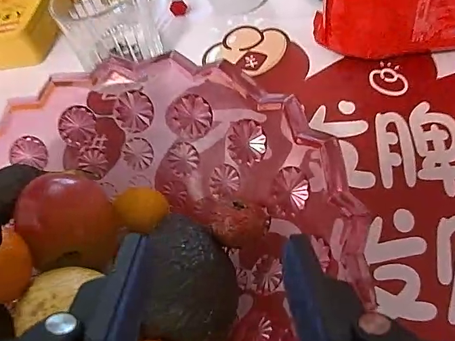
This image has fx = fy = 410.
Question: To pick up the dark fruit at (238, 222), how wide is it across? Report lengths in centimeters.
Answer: 3.4 centimeters

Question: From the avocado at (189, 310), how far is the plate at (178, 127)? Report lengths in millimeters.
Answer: 126 millimeters

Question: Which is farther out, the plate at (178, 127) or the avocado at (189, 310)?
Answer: the plate

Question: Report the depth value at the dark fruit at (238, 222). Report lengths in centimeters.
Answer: 22.3 centimeters

